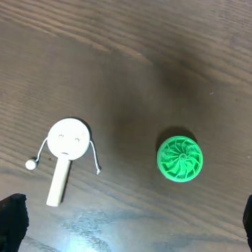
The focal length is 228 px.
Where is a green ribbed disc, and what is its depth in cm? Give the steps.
Location: (179, 157)
Opposite edges: (156, 158), (203, 158)
Apparent span = 203 − 156 = 47 px
Real span ≈ 5.2 cm
Depth = focal length × real span / apparent span = 228 × 5.2 / 47 = 25.2 cm
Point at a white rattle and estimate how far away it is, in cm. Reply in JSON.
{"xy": [67, 151], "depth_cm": 26.8}
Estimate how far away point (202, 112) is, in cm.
29.2
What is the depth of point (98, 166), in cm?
27.4
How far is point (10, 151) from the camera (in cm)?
27.6
